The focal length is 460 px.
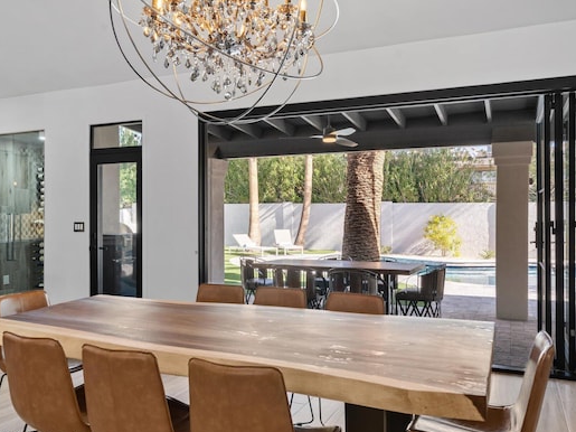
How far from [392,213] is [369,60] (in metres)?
7.24

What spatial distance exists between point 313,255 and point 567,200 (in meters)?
8.38

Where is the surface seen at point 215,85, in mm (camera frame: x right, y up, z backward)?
(-387, 698, -2506)

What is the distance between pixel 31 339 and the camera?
5.86 feet

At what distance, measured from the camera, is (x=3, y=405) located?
10.5 feet

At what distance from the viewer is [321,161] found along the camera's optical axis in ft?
41.5

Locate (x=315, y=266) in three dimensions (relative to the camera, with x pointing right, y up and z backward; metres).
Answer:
(0.35, -0.63, -5.70)

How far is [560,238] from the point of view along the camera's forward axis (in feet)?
12.0

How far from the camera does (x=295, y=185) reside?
12821 mm

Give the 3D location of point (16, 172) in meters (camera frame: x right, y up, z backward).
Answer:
(-3.61, 0.57, -6.35)

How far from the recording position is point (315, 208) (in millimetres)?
11942

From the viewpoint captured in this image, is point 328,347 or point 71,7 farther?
point 71,7

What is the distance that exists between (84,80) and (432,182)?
893 centimetres

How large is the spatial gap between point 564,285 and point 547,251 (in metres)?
0.37

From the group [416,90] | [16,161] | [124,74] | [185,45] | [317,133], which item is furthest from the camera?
[317,133]

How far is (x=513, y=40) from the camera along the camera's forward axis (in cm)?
362

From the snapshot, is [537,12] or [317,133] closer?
[537,12]

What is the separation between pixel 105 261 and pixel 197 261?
1.38 m

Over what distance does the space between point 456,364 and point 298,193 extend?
11.3 m

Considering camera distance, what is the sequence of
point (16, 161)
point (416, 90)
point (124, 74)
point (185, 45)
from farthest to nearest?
point (16, 161), point (124, 74), point (416, 90), point (185, 45)

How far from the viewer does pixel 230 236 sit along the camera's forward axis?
1273 cm

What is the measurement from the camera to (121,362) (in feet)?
5.14

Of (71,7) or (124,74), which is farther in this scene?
(124,74)
